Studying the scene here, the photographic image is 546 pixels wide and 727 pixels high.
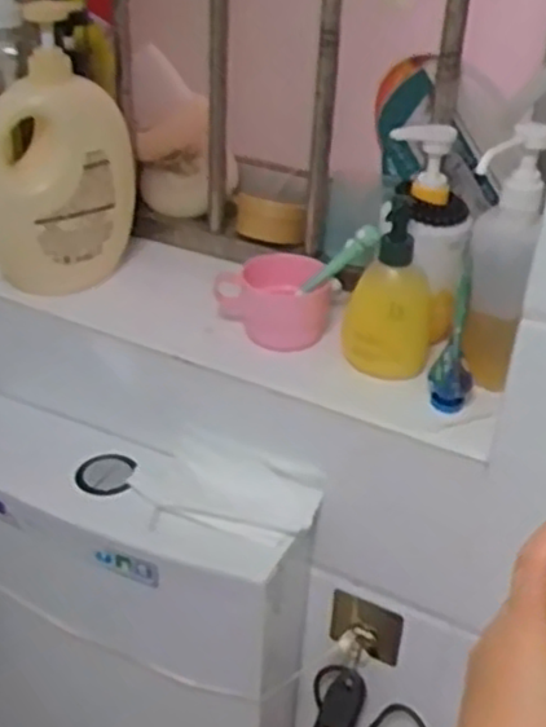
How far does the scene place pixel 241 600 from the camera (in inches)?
27.49

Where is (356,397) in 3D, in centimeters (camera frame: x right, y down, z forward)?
(6.8, 2.7, 70.6)

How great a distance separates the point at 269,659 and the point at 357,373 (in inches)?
11.44

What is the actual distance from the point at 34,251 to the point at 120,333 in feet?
0.354

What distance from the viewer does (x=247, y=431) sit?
74.7 centimetres

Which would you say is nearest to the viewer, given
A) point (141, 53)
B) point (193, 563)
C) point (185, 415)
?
point (193, 563)

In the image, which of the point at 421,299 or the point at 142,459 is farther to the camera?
the point at 142,459

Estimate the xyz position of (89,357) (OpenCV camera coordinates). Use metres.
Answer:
(-0.169, -0.006, 0.800)

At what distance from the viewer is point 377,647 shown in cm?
79.9

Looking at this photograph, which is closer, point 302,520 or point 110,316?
point 302,520

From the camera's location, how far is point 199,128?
2.958 ft

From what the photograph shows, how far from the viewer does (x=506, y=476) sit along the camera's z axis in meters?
0.645

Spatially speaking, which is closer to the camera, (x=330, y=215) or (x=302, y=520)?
(x=302, y=520)

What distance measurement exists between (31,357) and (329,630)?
37.5 centimetres

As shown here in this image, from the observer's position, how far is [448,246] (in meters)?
0.705

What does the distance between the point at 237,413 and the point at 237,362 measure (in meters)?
0.044

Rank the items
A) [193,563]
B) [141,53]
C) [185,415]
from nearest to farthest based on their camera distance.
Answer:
1. [193,563]
2. [185,415]
3. [141,53]

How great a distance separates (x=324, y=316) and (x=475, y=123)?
21.4 centimetres

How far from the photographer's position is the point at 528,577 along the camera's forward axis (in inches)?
16.73

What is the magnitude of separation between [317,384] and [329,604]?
20.6cm

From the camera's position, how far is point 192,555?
27.53 inches

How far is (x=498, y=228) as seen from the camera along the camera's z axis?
66.1 centimetres

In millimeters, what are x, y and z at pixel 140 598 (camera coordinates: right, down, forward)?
(-109, 192, 728)
